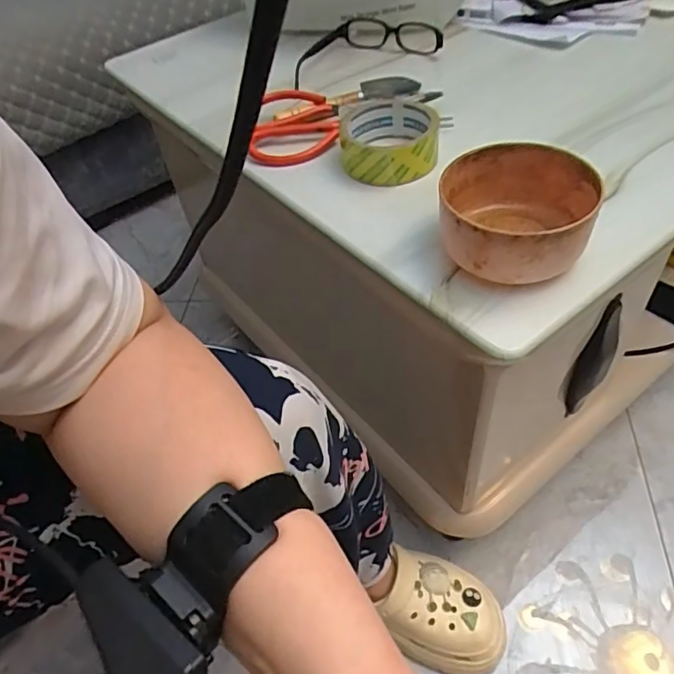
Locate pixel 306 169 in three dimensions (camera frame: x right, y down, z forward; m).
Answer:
(-0.029, -0.164, 0.546)

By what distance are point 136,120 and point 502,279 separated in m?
0.870

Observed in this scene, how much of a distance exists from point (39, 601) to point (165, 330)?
0.235 metres

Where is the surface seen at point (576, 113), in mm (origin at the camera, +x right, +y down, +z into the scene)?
(238, -222, 553)

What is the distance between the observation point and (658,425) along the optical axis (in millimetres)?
864

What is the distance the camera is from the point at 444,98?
1.924ft

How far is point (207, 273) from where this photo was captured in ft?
3.313

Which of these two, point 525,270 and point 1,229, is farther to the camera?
point 525,270

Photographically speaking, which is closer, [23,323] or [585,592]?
[23,323]

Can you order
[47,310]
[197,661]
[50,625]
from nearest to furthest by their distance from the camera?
[197,661]
[47,310]
[50,625]

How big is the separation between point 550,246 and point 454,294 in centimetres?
7.5

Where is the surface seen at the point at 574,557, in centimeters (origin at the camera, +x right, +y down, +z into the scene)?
(32.1, 29.8, 75.3)

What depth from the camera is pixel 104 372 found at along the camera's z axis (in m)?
0.263

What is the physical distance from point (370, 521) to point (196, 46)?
1.777ft

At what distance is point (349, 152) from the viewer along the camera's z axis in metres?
0.514

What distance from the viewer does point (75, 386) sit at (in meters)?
0.257

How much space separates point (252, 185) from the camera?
1.817ft

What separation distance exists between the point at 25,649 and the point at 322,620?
40.6 cm

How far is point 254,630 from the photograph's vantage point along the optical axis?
0.217 meters

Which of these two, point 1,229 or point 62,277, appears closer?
point 1,229

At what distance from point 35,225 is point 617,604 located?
78.3cm

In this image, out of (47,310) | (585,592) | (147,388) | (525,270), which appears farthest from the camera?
(585,592)

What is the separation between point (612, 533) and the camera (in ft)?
2.516
